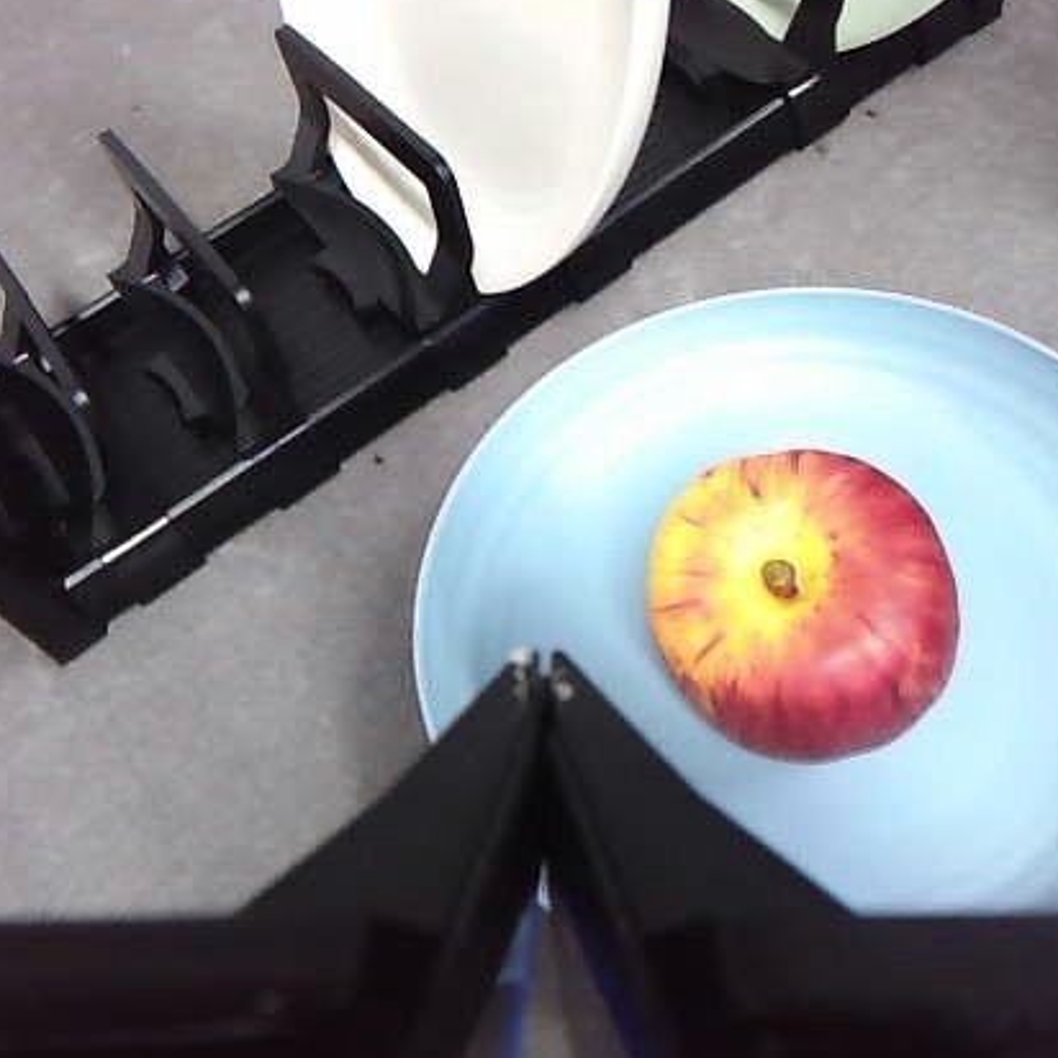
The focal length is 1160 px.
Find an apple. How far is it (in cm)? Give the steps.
Pixel: (805, 615)
Endpoints: (648, 604), (956, 604)
Size in pixels = 956 - 648 = 308 px
True size ≈ 6.6 cm
Depth = focal length × true size / size in pixels = 1160 × 6.6 / 308 = 24.9 cm
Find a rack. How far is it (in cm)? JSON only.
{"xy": [124, 435], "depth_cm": 38.8}
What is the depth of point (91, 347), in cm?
42.0
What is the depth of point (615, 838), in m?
0.09
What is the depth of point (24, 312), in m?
0.39
